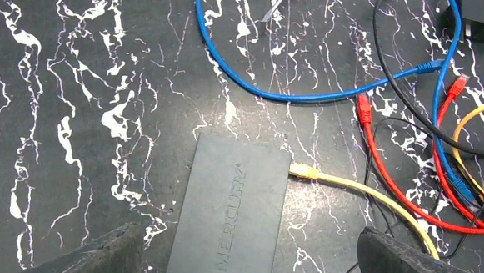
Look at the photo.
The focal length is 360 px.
Question: Should an alarm that triggers when the red plug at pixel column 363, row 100 is left of the gripper in the camera view stay silent?
Answer: Yes.

Question: In the camera's view, shifting the gripper which way, right or left, would widen the sideways gap to the red plug?
Answer: Left.

